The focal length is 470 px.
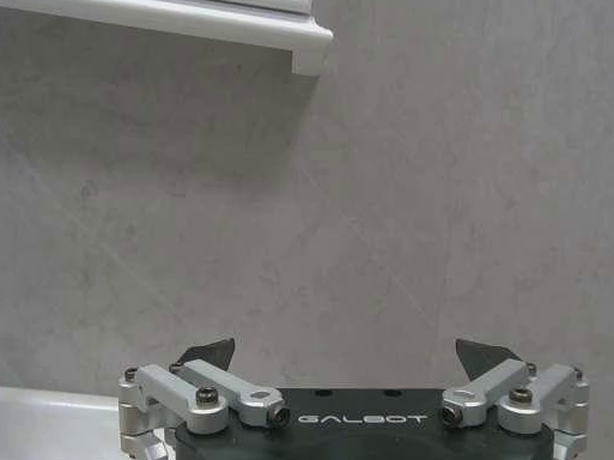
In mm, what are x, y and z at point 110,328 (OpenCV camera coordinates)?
(-197, 99, 472)

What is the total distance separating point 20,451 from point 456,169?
0.51m

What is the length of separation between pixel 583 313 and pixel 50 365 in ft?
1.82

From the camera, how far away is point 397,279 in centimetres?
46.4

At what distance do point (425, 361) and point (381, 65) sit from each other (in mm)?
300

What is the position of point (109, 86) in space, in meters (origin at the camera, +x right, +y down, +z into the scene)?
(-0.176, -0.128, 0.423)

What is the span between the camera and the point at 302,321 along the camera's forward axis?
47.3cm

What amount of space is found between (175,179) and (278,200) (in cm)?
9.8

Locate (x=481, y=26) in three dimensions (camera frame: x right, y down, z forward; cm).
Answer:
(15.8, -18.3, 41.5)

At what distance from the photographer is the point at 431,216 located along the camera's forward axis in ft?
1.48

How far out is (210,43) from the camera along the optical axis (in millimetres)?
418

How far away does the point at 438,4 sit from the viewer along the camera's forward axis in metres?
0.41

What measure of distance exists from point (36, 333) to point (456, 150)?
17.80 inches

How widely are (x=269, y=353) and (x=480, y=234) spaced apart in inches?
9.65

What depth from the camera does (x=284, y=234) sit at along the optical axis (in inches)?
17.85

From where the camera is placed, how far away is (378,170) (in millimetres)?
441

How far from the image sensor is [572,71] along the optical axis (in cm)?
42.4

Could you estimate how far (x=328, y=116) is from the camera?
43.0 centimetres
